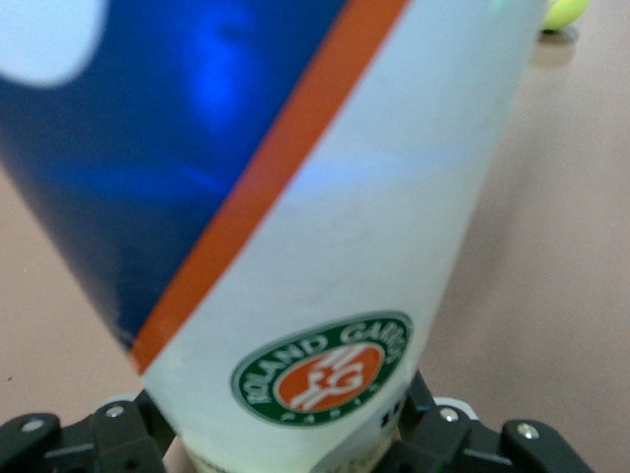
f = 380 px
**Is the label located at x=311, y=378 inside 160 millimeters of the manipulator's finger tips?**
yes

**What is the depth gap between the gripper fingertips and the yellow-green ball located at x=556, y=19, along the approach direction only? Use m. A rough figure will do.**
About 0.25 meters, forward only.

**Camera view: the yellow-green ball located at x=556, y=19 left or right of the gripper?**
Right, as far as I can tell.

